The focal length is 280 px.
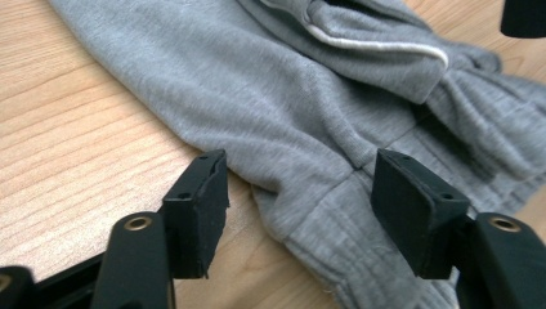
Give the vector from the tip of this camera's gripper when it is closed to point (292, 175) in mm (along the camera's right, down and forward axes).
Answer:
(-3, 0, -18)

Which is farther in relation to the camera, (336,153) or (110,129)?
(110,129)

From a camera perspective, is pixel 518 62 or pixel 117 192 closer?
pixel 117 192

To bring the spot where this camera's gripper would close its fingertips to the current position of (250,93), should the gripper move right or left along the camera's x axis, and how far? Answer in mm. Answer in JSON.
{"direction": "left", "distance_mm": 19}

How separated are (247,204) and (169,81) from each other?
0.196ft

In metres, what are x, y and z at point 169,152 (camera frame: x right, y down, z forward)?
(-0.046, -0.001, 0.123)

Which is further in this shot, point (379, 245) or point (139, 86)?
point (139, 86)

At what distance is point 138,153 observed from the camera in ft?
0.399

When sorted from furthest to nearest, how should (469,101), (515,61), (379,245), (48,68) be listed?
(515,61), (48,68), (469,101), (379,245)

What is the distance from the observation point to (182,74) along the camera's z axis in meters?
0.122

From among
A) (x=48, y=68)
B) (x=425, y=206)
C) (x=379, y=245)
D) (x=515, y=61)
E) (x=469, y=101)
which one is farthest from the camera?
(x=515, y=61)

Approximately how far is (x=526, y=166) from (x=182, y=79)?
0.137 m

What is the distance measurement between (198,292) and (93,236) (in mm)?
45

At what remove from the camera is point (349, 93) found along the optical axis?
12.9 centimetres

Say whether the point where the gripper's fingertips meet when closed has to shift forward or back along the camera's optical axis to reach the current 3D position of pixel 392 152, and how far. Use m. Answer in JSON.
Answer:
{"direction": "back", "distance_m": 0.023}

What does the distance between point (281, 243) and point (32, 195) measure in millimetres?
98

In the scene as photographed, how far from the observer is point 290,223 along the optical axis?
90mm

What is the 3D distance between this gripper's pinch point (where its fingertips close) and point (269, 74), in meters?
0.046

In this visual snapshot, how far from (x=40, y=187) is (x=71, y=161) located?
0.014 metres

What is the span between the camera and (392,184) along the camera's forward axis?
0.084 meters

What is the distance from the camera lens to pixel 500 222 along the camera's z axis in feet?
0.205

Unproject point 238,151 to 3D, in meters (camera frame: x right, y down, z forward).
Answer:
(-0.012, -0.001, 0.102)

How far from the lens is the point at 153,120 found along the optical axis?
128mm

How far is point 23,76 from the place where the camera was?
0.431ft

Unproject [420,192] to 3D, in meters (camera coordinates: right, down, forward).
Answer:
(0.037, 0.010, 0.071)

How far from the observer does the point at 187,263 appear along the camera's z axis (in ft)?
0.224

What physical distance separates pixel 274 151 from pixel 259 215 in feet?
0.100
